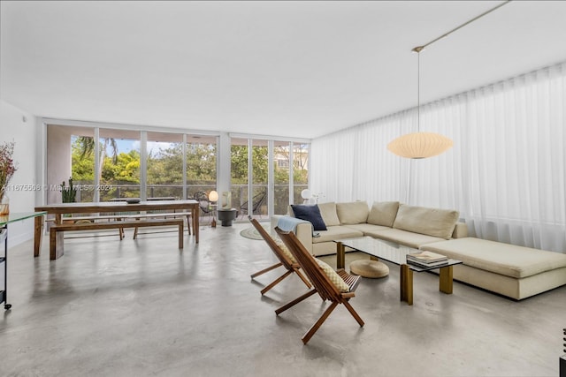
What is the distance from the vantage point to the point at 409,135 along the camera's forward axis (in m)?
3.05

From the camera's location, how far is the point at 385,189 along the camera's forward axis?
18.7 feet

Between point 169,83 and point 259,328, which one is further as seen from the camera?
point 169,83

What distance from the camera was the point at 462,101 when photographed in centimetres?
425

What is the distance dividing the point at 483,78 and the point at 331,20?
257cm

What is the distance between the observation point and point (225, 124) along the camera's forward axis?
6.36 meters

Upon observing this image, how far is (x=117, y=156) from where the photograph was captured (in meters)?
6.54

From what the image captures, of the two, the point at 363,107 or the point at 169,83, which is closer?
the point at 169,83

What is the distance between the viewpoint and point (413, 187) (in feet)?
16.6

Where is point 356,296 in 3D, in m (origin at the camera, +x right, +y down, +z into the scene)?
(0.72, 1.05, 2.70)

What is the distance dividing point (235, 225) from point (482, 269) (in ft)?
17.7

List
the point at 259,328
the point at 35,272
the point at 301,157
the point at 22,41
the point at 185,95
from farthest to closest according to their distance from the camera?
the point at 301,157
the point at 185,95
the point at 35,272
the point at 22,41
the point at 259,328

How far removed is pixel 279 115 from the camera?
5582mm

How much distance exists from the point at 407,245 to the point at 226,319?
8.06 feet

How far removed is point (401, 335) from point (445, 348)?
10.7 inches

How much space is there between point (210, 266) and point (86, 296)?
1356mm

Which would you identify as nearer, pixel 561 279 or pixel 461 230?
pixel 561 279

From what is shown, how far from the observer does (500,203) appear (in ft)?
12.2

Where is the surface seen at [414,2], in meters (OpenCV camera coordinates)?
(1.00, -1.43, 2.12)

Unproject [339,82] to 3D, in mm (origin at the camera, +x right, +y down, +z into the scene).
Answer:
(774, -1463, 3812)

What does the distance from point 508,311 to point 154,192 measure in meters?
6.80

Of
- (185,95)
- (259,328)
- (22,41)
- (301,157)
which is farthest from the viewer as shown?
(301,157)

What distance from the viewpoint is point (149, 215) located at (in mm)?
5000
